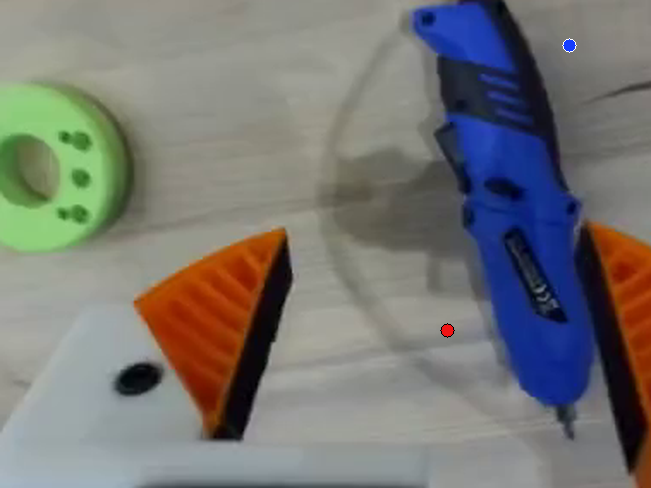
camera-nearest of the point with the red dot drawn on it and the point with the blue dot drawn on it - The point with the blue dot drawn on it
